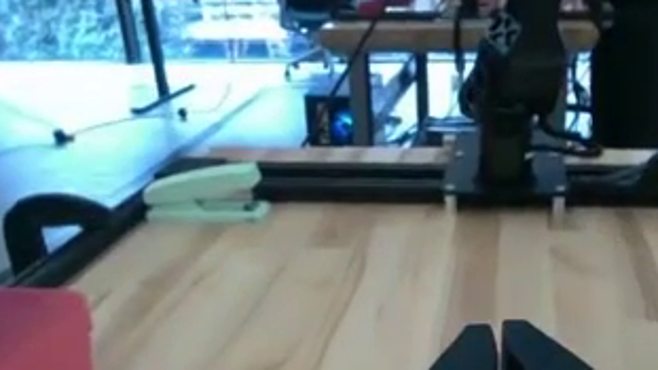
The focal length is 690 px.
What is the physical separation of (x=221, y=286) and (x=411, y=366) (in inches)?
7.70

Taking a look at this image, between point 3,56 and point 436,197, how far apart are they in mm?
4927

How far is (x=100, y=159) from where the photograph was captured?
142.01 inches

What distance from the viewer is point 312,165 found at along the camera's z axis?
78.5 centimetres

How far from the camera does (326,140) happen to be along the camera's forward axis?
2.684 m

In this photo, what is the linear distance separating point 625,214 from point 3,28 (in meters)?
5.030

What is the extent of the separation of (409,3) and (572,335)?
6.127ft

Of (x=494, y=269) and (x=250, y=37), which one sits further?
(x=250, y=37)

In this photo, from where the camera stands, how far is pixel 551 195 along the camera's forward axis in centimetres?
64.5

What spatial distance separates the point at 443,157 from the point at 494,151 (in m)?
0.128

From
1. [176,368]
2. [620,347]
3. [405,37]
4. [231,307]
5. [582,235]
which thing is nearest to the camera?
[620,347]

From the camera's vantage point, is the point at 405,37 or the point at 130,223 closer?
the point at 130,223

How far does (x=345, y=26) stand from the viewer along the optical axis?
196.7cm

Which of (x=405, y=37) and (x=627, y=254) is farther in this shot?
(x=405, y=37)

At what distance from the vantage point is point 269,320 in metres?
0.511

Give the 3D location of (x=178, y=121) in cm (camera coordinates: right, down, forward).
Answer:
(-83.7, -35.5, 412.4)

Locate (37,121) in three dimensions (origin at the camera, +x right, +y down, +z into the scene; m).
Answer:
(-1.629, -0.349, 4.190)

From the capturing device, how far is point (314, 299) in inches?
21.10

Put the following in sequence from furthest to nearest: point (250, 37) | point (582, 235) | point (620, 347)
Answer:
point (250, 37), point (582, 235), point (620, 347)

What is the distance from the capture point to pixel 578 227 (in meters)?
0.612

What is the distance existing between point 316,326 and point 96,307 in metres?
0.180

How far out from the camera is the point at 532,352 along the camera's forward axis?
0.288 ft

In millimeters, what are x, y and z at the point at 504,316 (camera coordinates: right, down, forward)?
(128, 96, 483)
